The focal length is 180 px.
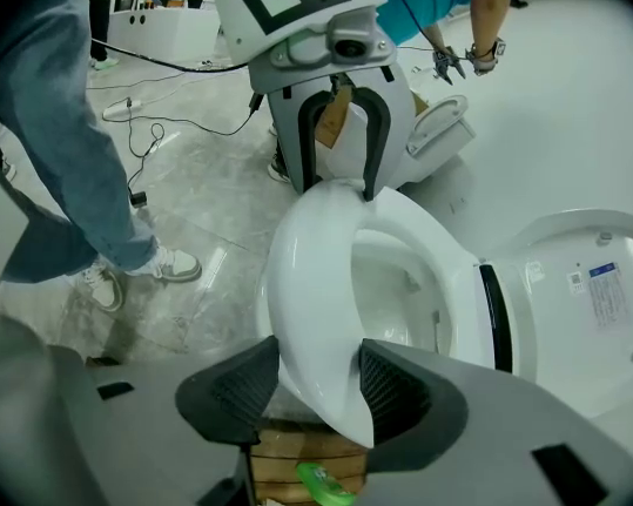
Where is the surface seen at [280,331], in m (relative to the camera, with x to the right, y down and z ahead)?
(-0.023, 0.049, 0.104)

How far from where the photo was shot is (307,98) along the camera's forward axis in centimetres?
10.6

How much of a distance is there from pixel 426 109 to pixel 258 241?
1.280 meters

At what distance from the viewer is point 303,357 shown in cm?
10.0

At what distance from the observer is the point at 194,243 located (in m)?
0.561

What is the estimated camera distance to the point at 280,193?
0.830 m

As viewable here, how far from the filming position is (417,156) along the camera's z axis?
2.697 ft

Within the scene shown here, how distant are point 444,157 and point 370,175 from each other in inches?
39.52

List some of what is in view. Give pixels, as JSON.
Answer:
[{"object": "toilet seat", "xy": [309, 277]}]

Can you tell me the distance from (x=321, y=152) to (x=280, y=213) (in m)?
0.689

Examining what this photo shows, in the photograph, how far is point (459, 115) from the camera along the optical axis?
1.894 feet

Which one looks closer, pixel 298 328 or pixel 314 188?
pixel 298 328

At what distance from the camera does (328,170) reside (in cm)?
109.5

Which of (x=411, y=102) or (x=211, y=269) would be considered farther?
(x=211, y=269)

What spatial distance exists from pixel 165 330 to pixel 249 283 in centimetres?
30.7

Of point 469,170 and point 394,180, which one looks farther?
point 394,180

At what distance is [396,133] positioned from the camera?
0.372 ft

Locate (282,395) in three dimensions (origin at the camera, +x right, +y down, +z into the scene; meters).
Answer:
(-0.107, 0.435, 0.457)
